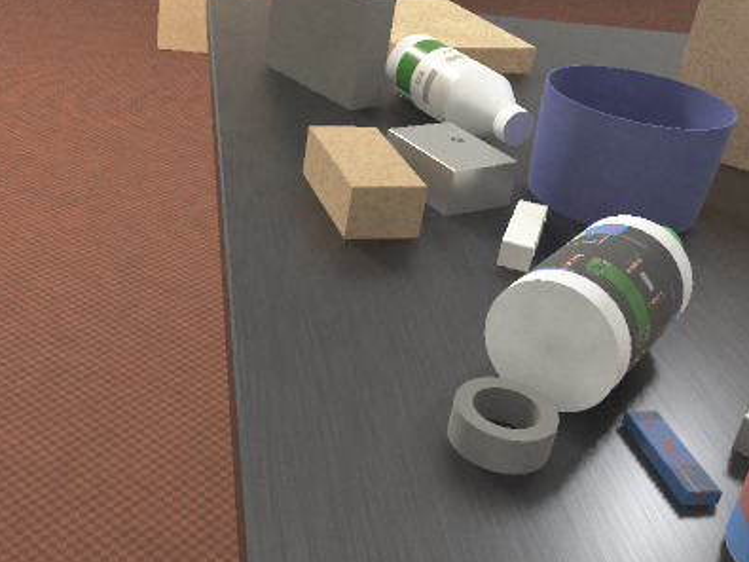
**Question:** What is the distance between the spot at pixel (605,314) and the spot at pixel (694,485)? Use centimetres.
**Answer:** 8.5 cm

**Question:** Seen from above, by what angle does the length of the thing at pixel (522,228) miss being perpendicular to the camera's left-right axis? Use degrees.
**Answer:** 11 deg

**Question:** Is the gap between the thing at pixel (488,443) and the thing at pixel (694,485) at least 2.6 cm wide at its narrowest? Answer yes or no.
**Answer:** yes

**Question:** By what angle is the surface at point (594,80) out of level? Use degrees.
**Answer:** 88 deg

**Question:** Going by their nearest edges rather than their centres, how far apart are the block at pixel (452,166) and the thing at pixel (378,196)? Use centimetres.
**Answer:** 1.2 cm

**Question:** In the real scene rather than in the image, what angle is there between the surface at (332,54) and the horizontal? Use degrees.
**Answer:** 90 deg

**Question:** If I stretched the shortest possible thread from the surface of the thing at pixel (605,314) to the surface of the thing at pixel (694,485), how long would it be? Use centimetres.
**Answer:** 1.3 cm

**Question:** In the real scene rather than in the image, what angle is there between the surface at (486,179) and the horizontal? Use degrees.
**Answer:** 90 deg

